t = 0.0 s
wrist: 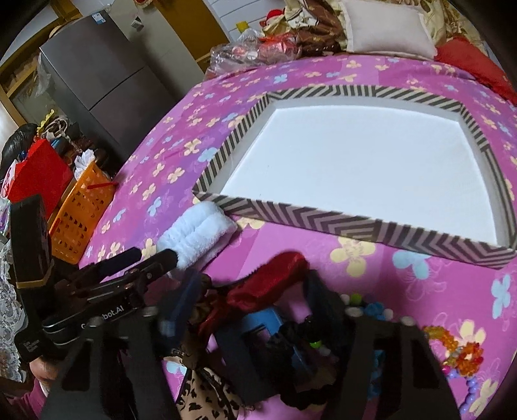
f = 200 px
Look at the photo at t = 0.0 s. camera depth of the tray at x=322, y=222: 14.2 cm.
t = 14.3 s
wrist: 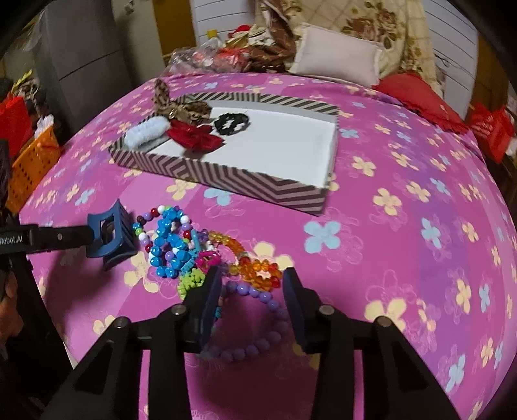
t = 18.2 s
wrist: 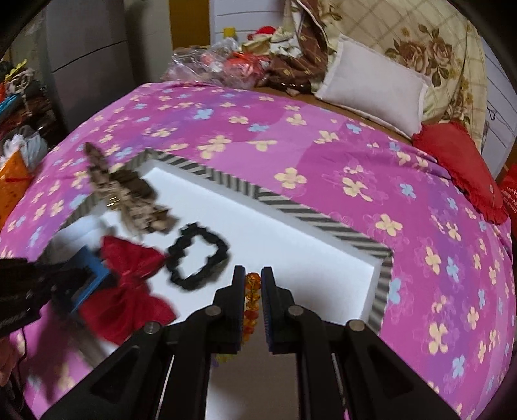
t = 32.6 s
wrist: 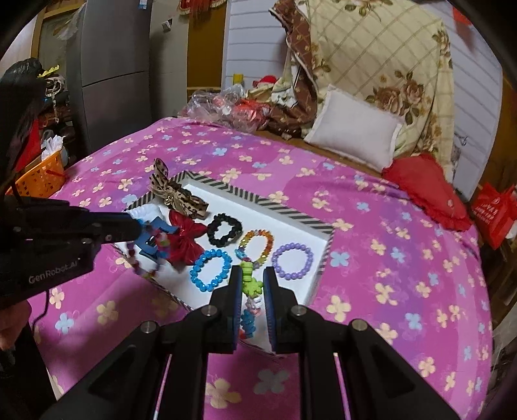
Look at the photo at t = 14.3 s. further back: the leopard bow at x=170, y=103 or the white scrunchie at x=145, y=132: The leopard bow.
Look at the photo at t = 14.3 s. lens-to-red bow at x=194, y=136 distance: 25.0 cm.
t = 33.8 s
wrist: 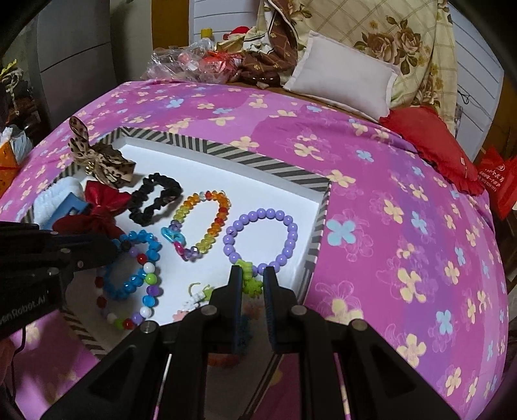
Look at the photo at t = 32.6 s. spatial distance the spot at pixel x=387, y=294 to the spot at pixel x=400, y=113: 91.6 cm.
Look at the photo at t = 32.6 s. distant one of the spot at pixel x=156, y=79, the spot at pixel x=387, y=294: The spot at pixel x=156, y=79.
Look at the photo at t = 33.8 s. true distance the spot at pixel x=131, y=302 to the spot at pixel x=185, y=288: 5.0 cm.
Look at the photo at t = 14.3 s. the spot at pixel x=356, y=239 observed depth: 16.5 cm.
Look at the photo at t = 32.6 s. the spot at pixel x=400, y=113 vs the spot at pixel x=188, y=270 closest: The spot at pixel x=188, y=270.
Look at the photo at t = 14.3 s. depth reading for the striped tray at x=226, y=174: 19.0 cm.
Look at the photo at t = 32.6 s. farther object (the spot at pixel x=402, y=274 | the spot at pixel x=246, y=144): The spot at pixel x=246, y=144.
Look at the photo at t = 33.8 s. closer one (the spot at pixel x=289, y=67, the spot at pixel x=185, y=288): The spot at pixel x=185, y=288.
